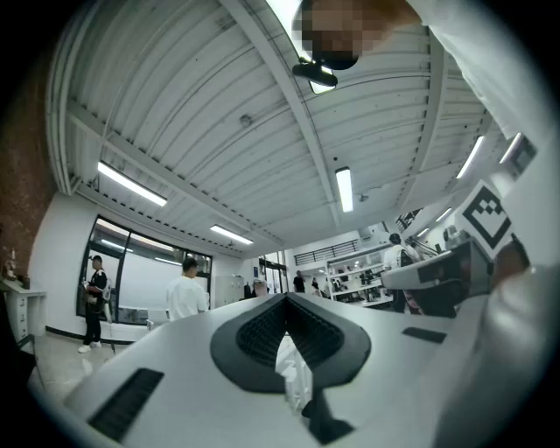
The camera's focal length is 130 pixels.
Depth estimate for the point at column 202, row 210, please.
~258.0 cm
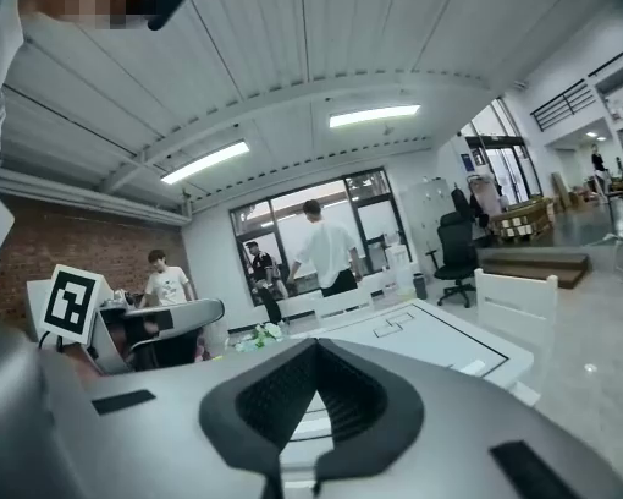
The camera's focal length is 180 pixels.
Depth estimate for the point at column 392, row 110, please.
~180.2 cm
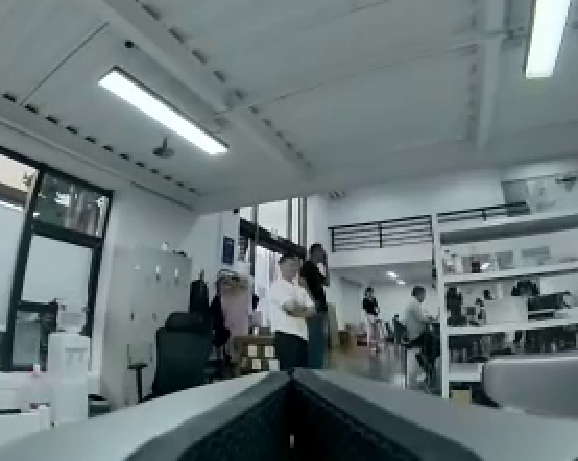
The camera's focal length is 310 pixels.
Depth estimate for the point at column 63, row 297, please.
~305.5 cm
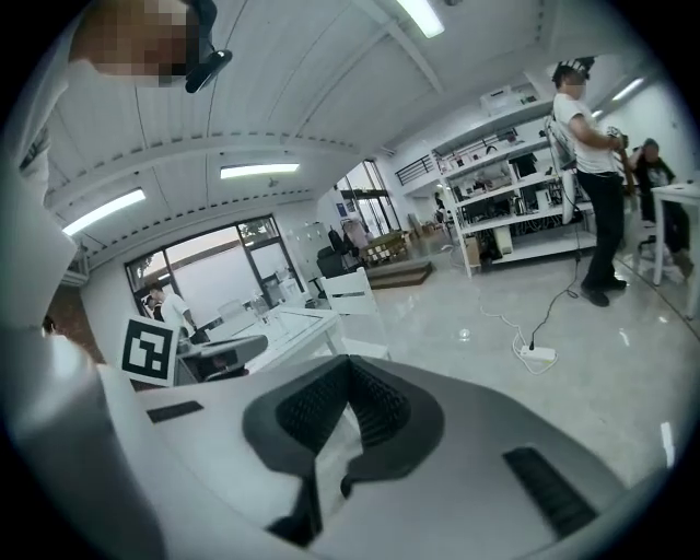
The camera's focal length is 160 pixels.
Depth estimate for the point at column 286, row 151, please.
~228.0 cm
